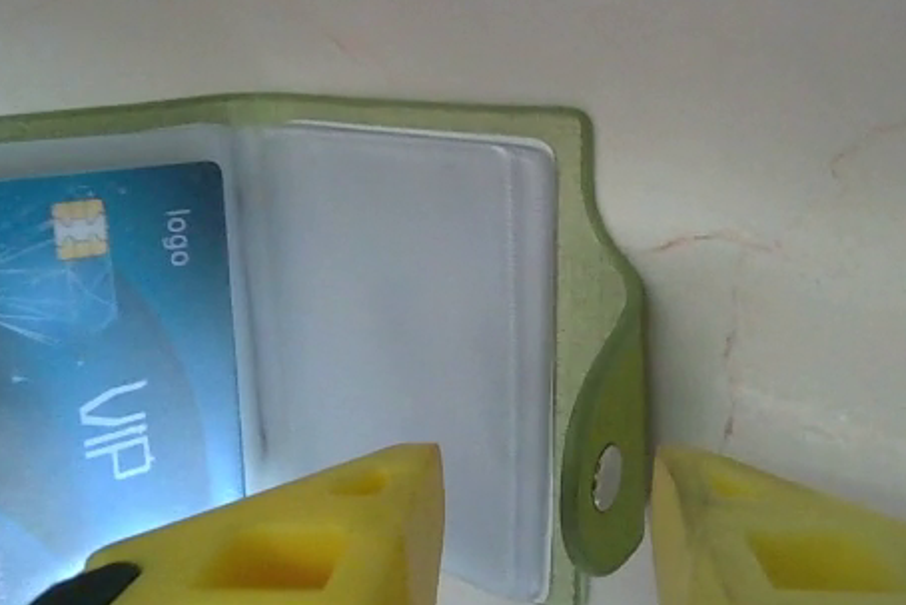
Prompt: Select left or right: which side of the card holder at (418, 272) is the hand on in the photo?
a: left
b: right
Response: b: right

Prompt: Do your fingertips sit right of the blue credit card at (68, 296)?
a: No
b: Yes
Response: b: Yes

